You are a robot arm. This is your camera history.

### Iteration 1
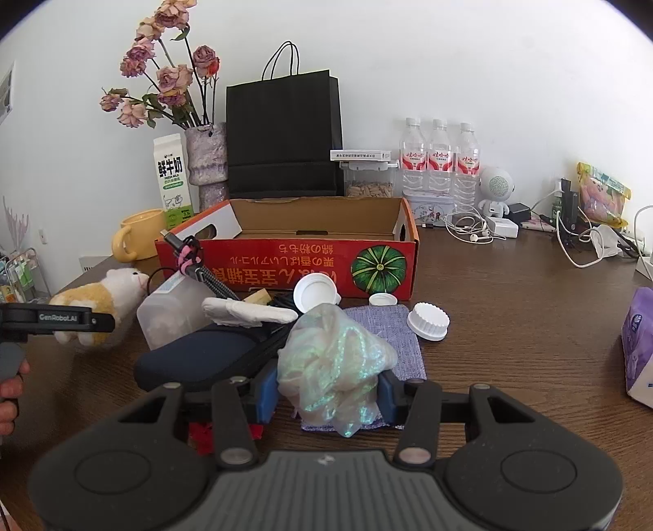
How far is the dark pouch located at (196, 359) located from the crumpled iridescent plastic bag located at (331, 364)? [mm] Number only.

95


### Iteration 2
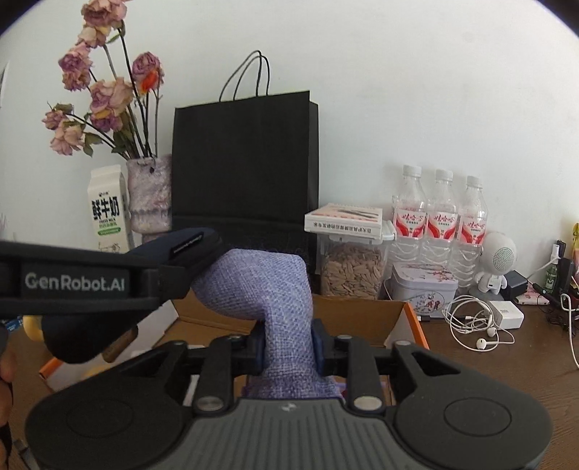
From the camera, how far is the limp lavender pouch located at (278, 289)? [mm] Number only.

135

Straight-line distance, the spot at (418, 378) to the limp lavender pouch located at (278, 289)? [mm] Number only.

85

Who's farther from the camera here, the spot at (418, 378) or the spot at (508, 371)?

spot at (508, 371)

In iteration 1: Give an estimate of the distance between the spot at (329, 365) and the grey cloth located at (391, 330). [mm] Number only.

163

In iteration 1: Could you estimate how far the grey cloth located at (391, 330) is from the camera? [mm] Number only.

274

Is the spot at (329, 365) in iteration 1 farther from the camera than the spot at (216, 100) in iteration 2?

no

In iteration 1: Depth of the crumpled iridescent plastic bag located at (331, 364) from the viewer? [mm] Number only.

121

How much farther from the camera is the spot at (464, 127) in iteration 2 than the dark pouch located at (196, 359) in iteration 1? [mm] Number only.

211

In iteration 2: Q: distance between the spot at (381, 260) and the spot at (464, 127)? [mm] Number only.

311

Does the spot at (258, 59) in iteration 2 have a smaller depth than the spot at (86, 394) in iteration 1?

no

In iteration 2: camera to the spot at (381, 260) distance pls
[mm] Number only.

409

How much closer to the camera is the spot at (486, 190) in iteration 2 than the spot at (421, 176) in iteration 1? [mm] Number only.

211

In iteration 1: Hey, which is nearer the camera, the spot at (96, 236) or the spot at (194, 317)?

spot at (194, 317)

